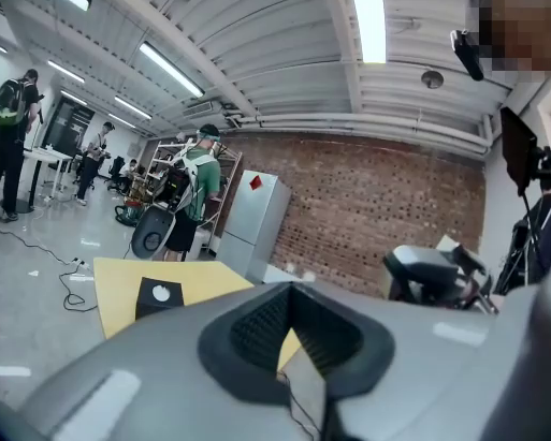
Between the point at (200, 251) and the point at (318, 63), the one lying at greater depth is the point at (200, 251).
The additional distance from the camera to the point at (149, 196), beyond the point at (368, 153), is 1.73 m.
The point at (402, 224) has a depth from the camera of 1.60 m.
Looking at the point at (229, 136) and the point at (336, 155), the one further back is the point at (229, 136).
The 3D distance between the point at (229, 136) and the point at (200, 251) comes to 2.45 m.
